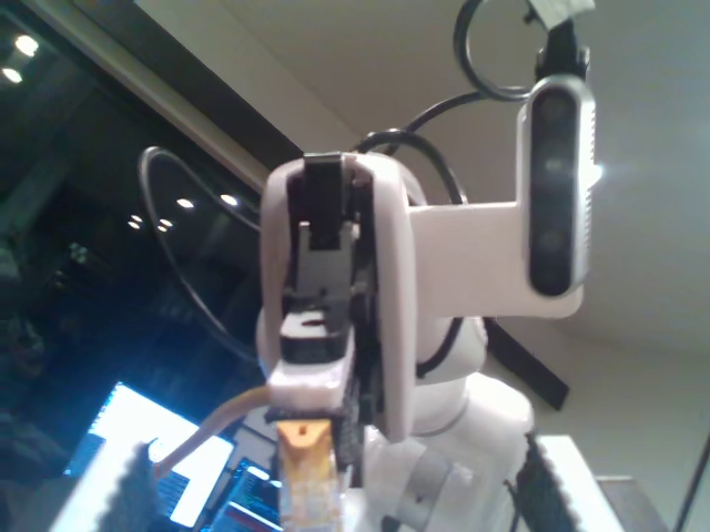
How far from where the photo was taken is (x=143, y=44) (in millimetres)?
2873

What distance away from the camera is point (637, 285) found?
3.13 meters

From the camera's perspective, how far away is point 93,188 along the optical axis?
3.20 metres

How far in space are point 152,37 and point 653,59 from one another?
6.291 ft

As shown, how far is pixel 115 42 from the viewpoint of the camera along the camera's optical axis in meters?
2.93

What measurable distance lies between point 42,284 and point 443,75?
80.67 inches

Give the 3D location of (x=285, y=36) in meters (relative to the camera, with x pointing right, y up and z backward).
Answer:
(-0.285, 0.949, -2.746)

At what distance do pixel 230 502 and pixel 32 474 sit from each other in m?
0.78

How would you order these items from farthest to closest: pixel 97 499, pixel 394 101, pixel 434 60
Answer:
pixel 394 101 > pixel 434 60 > pixel 97 499

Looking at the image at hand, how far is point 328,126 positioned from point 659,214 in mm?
1459

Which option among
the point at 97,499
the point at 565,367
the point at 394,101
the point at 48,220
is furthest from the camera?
the point at 565,367

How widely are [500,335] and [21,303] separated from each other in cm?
245.7

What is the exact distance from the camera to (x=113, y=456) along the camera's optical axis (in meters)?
0.12

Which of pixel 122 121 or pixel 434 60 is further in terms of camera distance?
pixel 122 121

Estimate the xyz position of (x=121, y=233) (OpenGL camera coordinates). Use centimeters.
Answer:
(-114.8, 18.5, -332.7)

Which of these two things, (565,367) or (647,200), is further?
(565,367)

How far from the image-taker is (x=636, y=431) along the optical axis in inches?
134.09

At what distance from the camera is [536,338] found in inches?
153.79

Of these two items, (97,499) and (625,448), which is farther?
(625,448)

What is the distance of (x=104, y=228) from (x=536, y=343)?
2410mm

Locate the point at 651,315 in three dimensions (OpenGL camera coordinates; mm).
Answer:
(1431, -214, -3302)

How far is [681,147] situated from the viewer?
7.535ft

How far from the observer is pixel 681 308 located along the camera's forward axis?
123.27 inches
